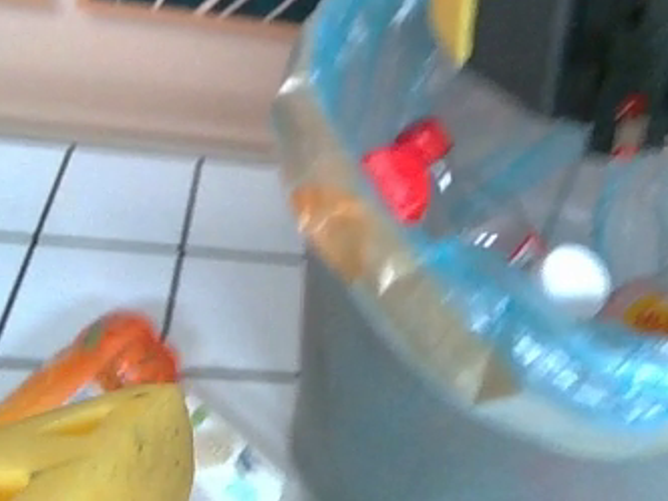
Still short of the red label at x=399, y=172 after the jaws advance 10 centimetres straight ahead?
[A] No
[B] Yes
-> B
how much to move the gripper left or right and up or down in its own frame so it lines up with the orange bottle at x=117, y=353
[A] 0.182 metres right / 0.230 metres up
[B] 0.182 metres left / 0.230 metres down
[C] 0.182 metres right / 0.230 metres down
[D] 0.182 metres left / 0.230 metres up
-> B
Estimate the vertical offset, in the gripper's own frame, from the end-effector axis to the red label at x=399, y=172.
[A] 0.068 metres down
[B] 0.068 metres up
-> A
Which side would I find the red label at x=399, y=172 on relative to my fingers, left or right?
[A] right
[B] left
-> B
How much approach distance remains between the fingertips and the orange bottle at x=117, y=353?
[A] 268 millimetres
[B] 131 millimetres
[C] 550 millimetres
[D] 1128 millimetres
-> A
